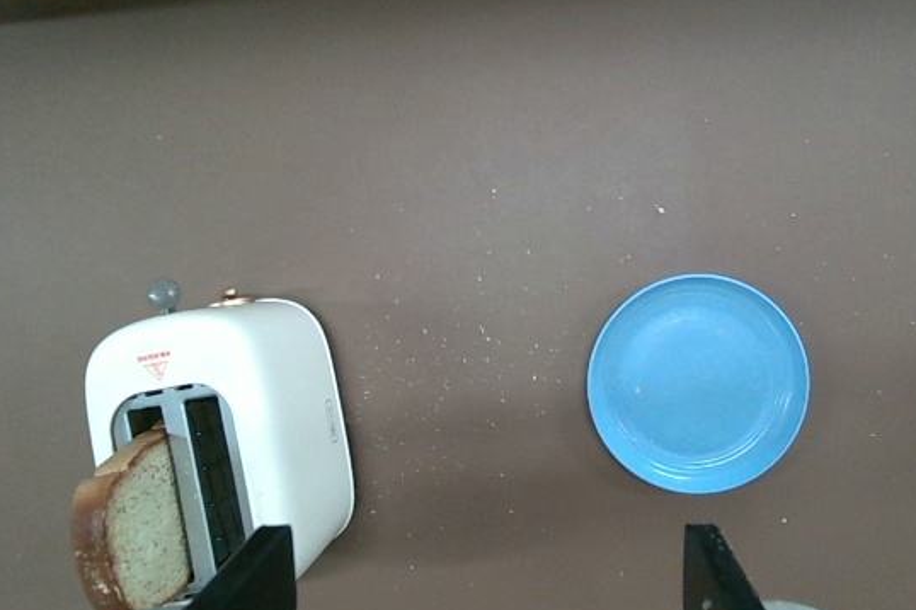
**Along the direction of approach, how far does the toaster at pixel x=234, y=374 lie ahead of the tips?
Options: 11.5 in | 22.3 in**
11.5 in

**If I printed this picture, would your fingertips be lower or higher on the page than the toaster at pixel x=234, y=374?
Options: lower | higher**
lower

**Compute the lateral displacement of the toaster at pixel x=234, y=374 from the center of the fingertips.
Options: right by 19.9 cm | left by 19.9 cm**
left by 19.9 cm

